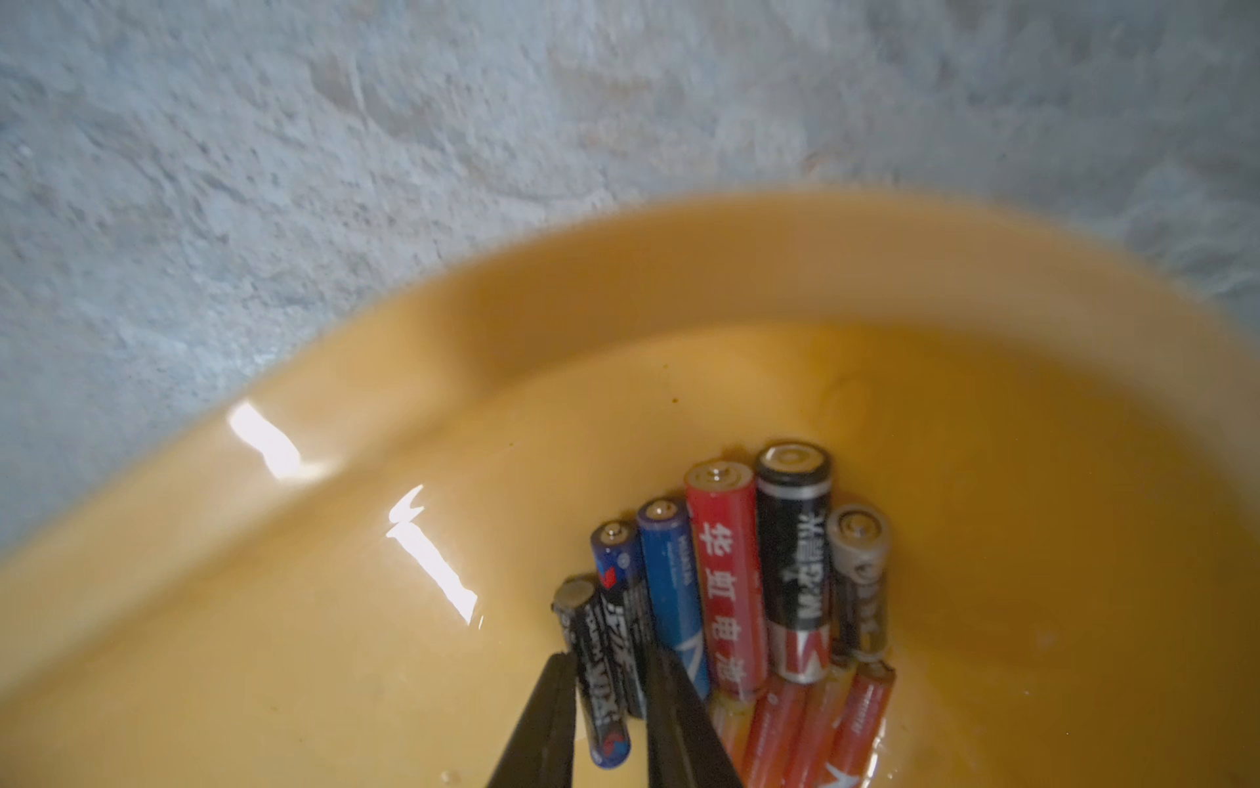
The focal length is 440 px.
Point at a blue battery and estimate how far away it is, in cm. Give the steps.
Pixel: (662, 515)
Opposite edges: (651, 603), (699, 595)
Span in the image = √((699 - 651)² + (603 - 595)²) = 49 px
True span ≈ 1.0 cm
Distance from the camera = focal length · true span / span in the image = 440 · 1.0 / 49 = 9.0 cm
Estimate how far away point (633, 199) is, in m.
0.09
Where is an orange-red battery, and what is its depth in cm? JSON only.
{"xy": [781, 707], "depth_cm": 10.0}
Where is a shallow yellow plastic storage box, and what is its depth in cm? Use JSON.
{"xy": [282, 616], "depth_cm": 9.7}
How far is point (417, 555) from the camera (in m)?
0.10
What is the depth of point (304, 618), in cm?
9.7
